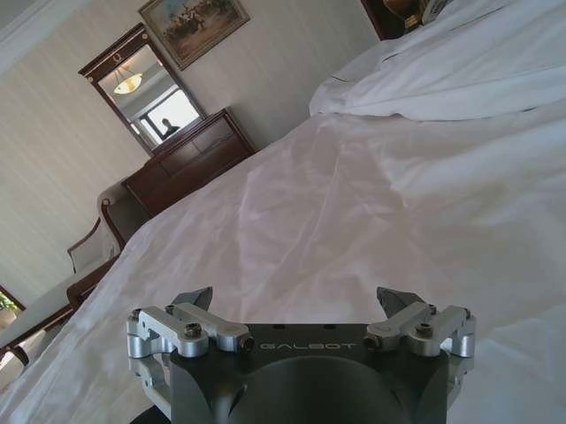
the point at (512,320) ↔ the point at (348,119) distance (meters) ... 0.86
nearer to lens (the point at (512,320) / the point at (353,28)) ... point at (512,320)
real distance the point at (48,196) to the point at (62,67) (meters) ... 1.32
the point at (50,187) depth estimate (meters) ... 3.61
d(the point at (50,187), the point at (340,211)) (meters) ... 3.95
